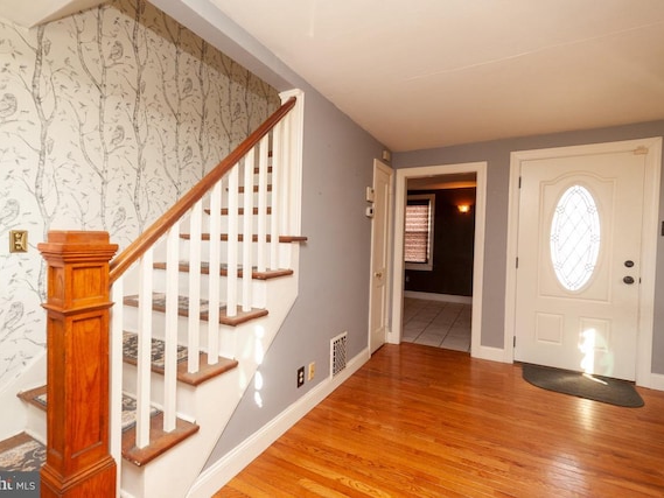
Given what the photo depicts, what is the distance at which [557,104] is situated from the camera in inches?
97.6

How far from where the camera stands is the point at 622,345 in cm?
292

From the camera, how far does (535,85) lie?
2.20 metres

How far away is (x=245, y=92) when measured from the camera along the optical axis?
3.12 metres

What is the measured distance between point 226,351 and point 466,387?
2097mm

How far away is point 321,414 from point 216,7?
8.11 feet

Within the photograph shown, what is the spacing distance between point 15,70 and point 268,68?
1.25 meters

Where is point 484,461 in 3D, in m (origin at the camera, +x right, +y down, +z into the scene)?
(0.86, 1.19, 1.84)

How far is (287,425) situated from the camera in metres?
2.12

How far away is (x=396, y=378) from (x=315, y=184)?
73.2 inches

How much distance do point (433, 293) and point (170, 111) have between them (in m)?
5.83

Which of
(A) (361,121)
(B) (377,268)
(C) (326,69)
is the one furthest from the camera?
(B) (377,268)

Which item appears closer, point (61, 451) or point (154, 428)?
point (61, 451)

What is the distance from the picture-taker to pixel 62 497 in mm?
998

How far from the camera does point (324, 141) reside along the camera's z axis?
2.46 m

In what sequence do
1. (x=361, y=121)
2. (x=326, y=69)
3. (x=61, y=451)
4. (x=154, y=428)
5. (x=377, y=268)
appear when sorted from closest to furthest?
(x=61, y=451), (x=154, y=428), (x=326, y=69), (x=361, y=121), (x=377, y=268)

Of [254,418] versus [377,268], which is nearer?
[254,418]

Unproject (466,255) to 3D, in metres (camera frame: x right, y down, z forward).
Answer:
(2.65, 0.14, 6.50)

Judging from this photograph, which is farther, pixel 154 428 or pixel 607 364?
pixel 607 364

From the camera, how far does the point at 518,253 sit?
331cm

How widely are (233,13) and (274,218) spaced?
105cm

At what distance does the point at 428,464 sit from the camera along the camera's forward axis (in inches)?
71.1

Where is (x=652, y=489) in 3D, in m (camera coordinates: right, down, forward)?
(1.61, 1.21, 1.65)
